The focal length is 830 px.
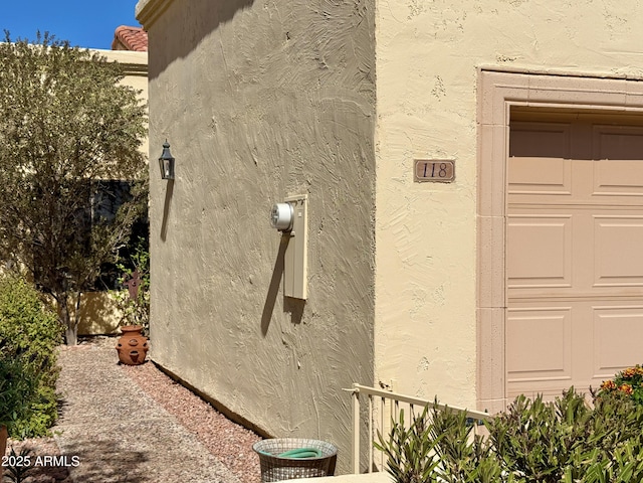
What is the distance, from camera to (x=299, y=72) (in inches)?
231

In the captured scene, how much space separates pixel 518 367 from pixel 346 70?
83.7 inches

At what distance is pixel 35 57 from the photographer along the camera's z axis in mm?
11523

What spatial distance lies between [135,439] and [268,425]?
116 centimetres

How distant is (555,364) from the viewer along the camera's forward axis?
523cm

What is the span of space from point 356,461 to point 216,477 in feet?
4.41

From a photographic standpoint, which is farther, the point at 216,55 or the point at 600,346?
the point at 216,55

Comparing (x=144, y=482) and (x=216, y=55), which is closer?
(x=144, y=482)

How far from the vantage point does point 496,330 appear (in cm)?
490

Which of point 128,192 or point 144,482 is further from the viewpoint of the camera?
point 128,192

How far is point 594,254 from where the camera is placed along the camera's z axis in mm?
5367

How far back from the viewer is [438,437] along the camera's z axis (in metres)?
2.83

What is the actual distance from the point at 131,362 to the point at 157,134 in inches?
116

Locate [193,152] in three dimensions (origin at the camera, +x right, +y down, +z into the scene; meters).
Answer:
(-1.33, -0.93, 8.63)

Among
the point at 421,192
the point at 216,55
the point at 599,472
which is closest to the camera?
the point at 599,472

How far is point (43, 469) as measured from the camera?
5.87 meters

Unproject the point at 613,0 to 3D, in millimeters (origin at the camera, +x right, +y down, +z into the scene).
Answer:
(1782, -1469, 5062)

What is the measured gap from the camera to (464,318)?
4863 millimetres

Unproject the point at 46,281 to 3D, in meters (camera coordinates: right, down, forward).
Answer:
(-4.03, 0.58, 12.16)

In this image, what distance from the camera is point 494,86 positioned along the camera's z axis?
4863mm

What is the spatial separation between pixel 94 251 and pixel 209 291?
477 cm

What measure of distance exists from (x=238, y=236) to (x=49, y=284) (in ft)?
19.9

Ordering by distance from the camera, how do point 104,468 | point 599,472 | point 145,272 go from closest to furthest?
point 599,472 < point 104,468 < point 145,272
